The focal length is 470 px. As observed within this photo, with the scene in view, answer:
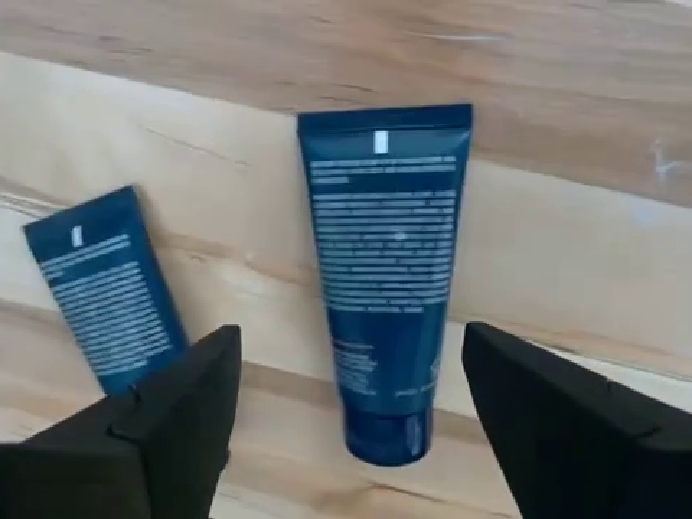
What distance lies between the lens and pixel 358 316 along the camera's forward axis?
0.129 meters

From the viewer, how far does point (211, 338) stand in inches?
3.74

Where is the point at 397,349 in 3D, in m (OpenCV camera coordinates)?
(0.014, 0.025, 0.130)

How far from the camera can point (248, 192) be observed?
139 millimetres

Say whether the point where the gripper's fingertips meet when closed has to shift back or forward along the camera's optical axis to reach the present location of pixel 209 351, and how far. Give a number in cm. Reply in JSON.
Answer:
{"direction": "back", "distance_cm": 2.3}

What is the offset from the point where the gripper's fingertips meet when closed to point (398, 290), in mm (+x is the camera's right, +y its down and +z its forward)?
(10, -11, 16)

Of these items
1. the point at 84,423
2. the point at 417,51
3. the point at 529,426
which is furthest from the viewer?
the point at 417,51

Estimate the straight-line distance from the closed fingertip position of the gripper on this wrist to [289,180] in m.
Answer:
0.053

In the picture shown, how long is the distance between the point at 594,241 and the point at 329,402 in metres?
0.102

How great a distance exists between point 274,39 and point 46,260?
0.102 metres

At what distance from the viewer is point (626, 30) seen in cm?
11.3

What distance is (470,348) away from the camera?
10.6cm

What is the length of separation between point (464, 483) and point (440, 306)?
93mm

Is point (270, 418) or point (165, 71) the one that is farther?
point (270, 418)

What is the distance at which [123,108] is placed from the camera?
0.430ft

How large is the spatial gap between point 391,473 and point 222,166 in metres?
0.133

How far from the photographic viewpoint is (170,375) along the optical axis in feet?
0.248

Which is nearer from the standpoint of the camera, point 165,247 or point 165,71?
point 165,71

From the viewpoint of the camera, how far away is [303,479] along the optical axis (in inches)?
7.54

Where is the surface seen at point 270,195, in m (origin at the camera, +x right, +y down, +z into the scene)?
(-0.023, -0.019, 0.139)

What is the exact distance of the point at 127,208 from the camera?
0.140 m

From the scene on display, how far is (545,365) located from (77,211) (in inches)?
5.42

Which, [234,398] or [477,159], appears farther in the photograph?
[477,159]

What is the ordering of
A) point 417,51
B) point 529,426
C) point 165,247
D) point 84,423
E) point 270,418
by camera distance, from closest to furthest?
point 84,423
point 529,426
point 417,51
point 165,247
point 270,418

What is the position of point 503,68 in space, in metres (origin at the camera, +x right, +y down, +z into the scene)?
(0.039, -0.048, 0.119)

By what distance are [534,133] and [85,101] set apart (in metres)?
0.125

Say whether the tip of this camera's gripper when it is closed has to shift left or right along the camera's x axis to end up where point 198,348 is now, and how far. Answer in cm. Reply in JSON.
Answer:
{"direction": "left", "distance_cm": 3.2}
